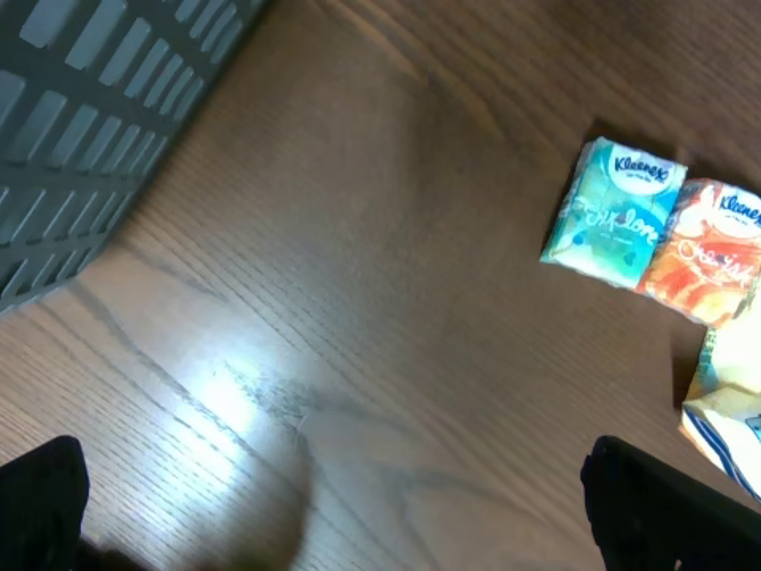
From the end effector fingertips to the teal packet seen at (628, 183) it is 26.4 centimeters.
